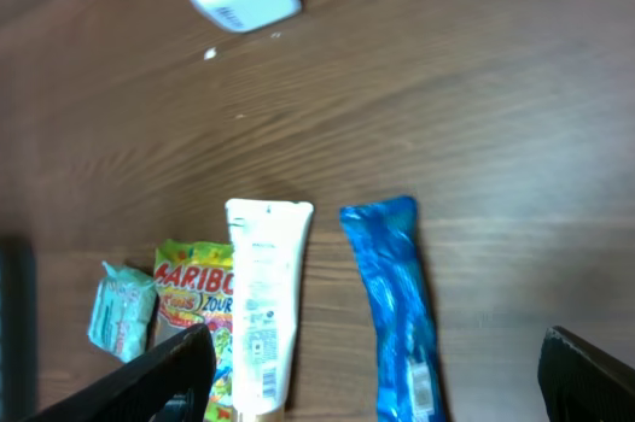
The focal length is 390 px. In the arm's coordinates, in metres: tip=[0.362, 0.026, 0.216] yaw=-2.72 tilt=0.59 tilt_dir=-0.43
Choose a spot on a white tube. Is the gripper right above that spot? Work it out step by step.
White tube: at (269, 223)
Going straight down, the gripper lands at: (494, 250)
Error right in the image ≈ -0.194 m
Error up in the image ≈ 0.017 m
Image right, in the arm's axes = (cos(yaw), sin(yaw)) = (cos(-2.72), sin(-2.72)) = (-0.912, -0.409)
Image up, in the arm's axes = (-sin(yaw), cos(yaw)) = (0.409, -0.912)
Move = error right × image right + error up × image up = -0.194 × (-0.912, -0.409) + 0.017 × (0.409, -0.912) = (0.184, 0.064) m
New position = tip + move = (0.362, 0.026) + (0.184, 0.064) = (0.546, 0.090) m
Length of the move = √(0.184² + 0.064²) = 0.195 m
Lined up (within 0.02 m)? 0.195 ≥ 0.02, so no
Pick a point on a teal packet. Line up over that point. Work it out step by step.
Teal packet: at (127, 294)
Going straight down, the gripper lands at: (494, 250)
Error right in the image ≈ -0.391 m
Error up in the image ≈ -0.068 m
Image right, in the arm's axes = (cos(yaw), sin(yaw)) = (cos(-2.72), sin(-2.72)) = (-0.912, -0.409)
Image up, in the arm's axes = (-sin(yaw), cos(yaw)) = (0.409, -0.912)
Move = error right × image right + error up × image up = -0.391 × (-0.912, -0.409) + (-0.068) × (0.409, -0.912) = (0.329, 0.222) m
New position = tip + move = (0.362, 0.026) + (0.329, 0.222) = (0.691, 0.248) m
Length of the move = √(0.329² + 0.222²) = 0.397 m
Lined up before the move (within 0.02 m)? 0.397 ≥ 0.02, so no
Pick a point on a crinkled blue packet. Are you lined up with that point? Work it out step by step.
Crinkled blue packet: at (379, 223)
Going straight down, the gripper lands at: (494, 250)
Error right in the image ≈ -0.085 m
Error up in the image ≈ 0.021 m
Image right, in the arm's axes = (cos(yaw), sin(yaw)) = (cos(-2.72), sin(-2.72)) = (-0.912, -0.409)
Image up, in the arm's axes = (-sin(yaw), cos(yaw)) = (0.409, -0.912)
Move = error right × image right + error up × image up = -0.085 × (-0.912, -0.409) + 0.021 × (0.409, -0.912) = (0.086, 0.016) m
New position = tip + move = (0.362, 0.026) + (0.086, 0.016) = (0.448, 0.042) m
Length of the move = √(0.086² + 0.016²) = 0.087 m
Lined up (within 0.02 m)? 0.087 ≥ 0.02, so no
